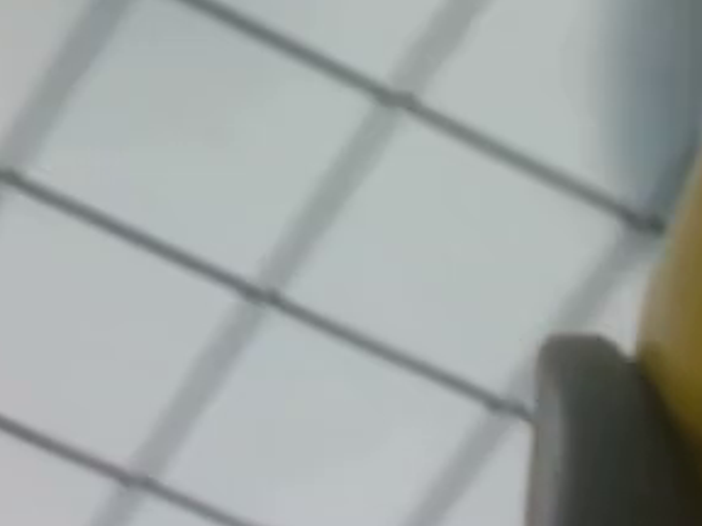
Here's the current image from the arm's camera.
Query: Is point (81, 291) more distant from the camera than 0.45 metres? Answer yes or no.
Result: no
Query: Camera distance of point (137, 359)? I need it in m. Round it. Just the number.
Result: 0.25
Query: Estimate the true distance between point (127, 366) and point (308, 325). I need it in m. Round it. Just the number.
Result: 0.03
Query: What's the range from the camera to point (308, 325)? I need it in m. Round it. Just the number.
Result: 0.25
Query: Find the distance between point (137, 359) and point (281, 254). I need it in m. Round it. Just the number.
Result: 0.03
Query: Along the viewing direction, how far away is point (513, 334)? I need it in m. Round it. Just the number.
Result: 0.25
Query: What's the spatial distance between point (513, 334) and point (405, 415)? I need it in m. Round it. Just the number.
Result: 0.02
